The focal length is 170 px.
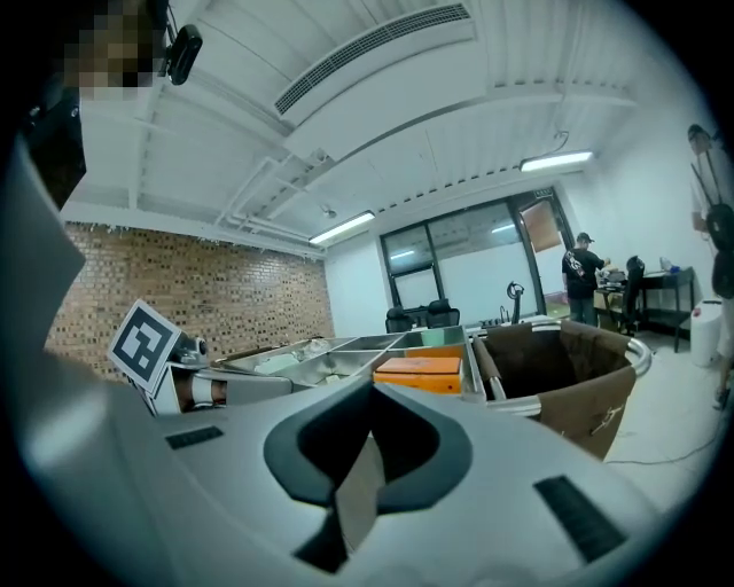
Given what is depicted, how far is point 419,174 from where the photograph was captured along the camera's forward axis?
2013 millimetres

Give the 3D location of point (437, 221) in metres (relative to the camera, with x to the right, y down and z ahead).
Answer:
(1.185, -1.180, 2.752)

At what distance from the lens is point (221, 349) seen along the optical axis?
1.662 m

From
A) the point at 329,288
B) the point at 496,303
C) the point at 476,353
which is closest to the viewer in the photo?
the point at 476,353

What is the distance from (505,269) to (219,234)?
13.268ft

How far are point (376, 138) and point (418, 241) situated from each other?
6.281ft

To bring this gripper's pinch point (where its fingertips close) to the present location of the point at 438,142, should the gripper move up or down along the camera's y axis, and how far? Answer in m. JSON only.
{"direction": "up", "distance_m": 1.672}

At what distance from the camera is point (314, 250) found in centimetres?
319.8

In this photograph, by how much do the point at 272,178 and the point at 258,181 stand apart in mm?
222

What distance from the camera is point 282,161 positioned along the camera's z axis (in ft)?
3.822

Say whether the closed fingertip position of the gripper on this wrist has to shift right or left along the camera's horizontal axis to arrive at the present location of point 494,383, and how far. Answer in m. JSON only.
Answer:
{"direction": "right", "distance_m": 0.190}

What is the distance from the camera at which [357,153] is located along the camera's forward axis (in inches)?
54.69

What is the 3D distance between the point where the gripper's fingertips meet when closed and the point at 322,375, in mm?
447

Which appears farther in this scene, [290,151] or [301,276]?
[301,276]

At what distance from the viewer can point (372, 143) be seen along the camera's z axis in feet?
4.305

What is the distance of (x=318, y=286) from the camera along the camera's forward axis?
3326mm

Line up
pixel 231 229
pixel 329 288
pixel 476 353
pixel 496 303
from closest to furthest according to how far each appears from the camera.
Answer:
pixel 476 353
pixel 231 229
pixel 496 303
pixel 329 288

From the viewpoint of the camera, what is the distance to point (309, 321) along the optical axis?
2965 millimetres

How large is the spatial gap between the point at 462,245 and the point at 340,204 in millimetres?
2066

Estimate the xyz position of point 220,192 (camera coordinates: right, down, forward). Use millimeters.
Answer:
(-1752, -1159, 1493)

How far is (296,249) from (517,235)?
3.653 metres

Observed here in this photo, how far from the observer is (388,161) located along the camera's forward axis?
5.688ft

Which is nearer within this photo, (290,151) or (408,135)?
(290,151)

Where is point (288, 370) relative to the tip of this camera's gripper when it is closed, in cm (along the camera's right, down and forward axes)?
(-19.9, 15.4, 28.7)

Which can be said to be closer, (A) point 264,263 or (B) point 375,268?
(A) point 264,263

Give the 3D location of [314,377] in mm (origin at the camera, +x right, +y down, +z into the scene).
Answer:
(-157, 255, 456)

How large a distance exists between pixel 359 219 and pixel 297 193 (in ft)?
2.801
